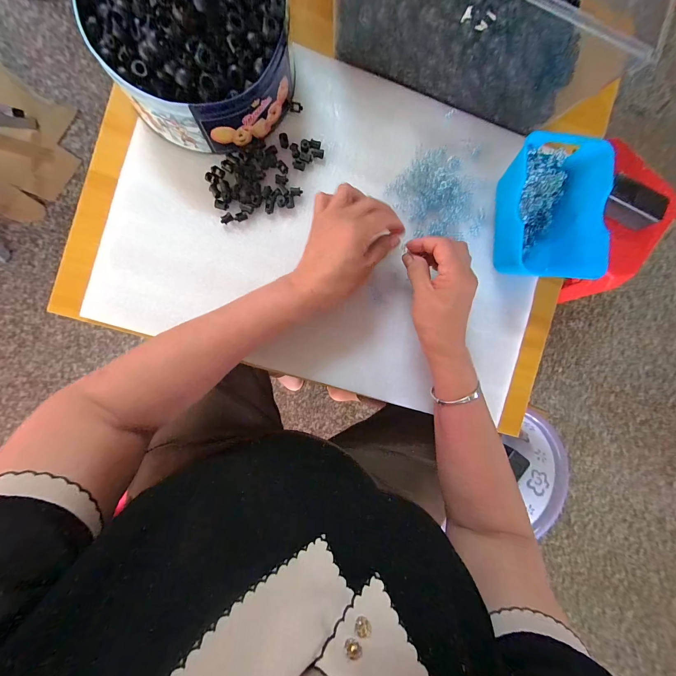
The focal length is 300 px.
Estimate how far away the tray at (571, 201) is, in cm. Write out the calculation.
Endpoints: (553, 132), (553, 277)
True size ≈ 16.9 cm
Size in pixels = 277 - 132 = 145 px
Depth = focal length * true size / size in pixels = 300 * 16.9 / 145 = 35.0 cm
